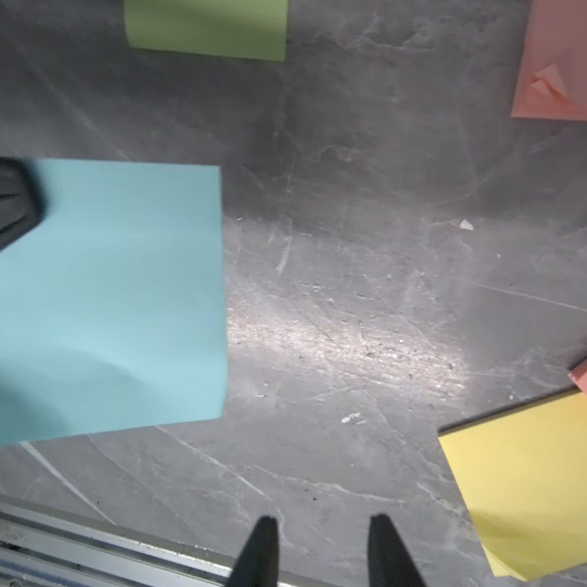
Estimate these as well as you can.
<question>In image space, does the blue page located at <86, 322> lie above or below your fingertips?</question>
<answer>above</answer>
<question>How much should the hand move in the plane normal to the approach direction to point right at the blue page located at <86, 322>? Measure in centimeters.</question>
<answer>left 6.7 cm, up 3.5 cm</answer>
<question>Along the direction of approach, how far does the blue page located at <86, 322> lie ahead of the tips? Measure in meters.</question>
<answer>0.039 m</answer>
